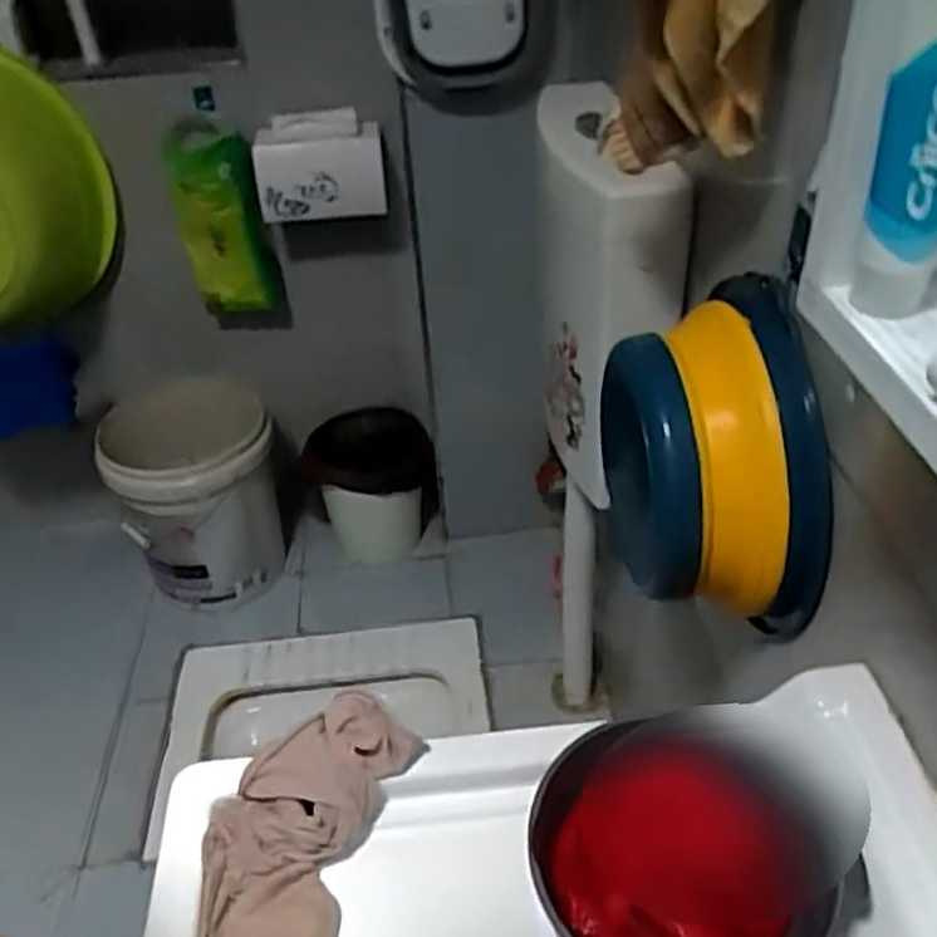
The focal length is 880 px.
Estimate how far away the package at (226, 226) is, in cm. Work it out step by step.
Endpoints: (200, 116), (236, 312)
Actual size ≈ 33.6 cm
Size in pixels = √((236 − 200)² + (312 − 116)²) = 199 px
Distance from the camera = focal length × actual size ÷ size in pixels = 880 × 33.6 ÷ 199 = 148.6 cm
